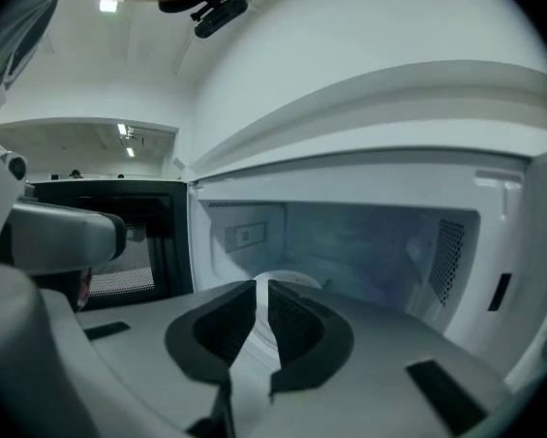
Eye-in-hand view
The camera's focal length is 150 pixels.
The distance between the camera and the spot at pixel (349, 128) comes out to 53.1 centimetres.
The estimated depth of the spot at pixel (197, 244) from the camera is 21.2 centimetres.
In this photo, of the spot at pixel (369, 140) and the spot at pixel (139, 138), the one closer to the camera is the spot at pixel (369, 140).
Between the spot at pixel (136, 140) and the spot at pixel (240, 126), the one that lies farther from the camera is the spot at pixel (136, 140).
